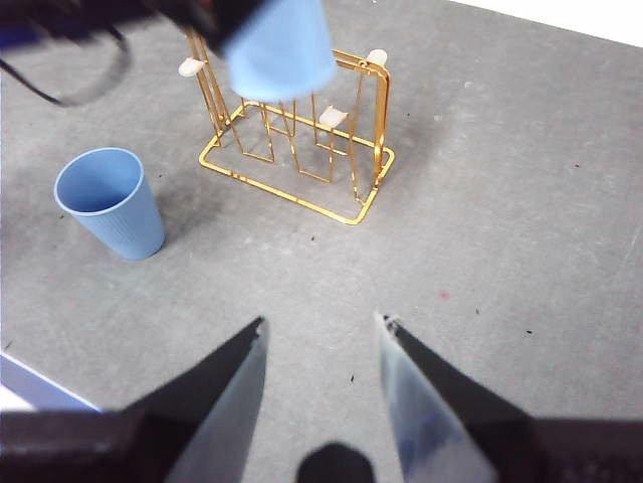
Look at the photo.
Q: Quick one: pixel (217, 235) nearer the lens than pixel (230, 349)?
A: No
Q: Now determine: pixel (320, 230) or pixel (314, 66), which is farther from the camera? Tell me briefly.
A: Ranking pixel (320, 230) and pixel (314, 66) by depth, the farther comes out as pixel (320, 230).
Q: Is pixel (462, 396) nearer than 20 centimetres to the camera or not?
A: Yes
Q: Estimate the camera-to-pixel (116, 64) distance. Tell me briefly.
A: The z-distance from the camera to pixel (116, 64) is 68.6 centimetres.
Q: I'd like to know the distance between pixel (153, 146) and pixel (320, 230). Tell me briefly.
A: The 3D distance between pixel (153, 146) and pixel (320, 230) comes to 25.9 centimetres.
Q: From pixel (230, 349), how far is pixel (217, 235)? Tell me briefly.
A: The real-world distance between pixel (230, 349) and pixel (217, 235) is approximately 43.4 centimetres.
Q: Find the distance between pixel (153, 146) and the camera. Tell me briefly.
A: In camera coordinates, pixel (153, 146) has a depth of 59.9 centimetres.
